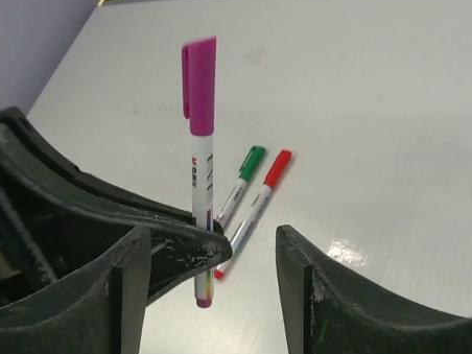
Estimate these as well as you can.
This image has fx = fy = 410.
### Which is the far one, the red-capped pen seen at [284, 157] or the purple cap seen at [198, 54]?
red-capped pen

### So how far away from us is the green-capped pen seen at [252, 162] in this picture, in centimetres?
41.6

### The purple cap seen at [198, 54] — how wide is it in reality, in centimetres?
1.3

